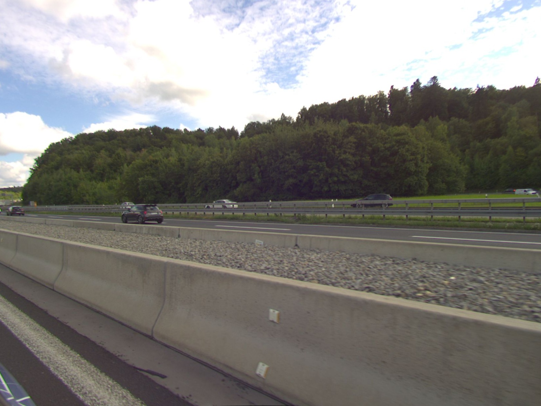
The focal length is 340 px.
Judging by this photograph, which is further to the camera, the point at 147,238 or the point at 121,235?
the point at 121,235

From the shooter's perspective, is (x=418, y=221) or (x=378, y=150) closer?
(x=418, y=221)

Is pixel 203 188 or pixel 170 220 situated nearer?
pixel 170 220

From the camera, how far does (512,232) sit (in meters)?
14.5

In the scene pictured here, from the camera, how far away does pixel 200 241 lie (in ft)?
23.3

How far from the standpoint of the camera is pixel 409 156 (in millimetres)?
60963

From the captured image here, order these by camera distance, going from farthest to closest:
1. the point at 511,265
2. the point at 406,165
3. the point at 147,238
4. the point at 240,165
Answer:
the point at 240,165
the point at 406,165
the point at 147,238
the point at 511,265

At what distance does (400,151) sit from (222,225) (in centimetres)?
4781

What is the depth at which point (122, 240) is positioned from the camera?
8020 mm

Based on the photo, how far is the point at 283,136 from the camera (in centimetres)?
6998

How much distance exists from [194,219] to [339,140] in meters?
42.0

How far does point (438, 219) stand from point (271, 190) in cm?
4867

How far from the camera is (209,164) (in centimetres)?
7494

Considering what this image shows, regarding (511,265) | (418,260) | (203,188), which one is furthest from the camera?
(203,188)

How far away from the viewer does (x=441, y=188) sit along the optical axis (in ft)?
235

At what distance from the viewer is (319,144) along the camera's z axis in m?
63.9

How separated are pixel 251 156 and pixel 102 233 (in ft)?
194

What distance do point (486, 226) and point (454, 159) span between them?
63818 mm

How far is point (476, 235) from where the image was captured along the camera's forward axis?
13.5 metres

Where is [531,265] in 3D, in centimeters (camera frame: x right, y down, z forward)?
(282, 65, 371)

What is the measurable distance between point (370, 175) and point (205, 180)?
113 ft

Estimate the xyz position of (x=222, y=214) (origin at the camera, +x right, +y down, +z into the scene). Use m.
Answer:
(-4.24, 1.00, 29.99)

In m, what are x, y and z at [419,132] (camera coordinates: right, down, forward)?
(30.81, -14.18, 70.48)
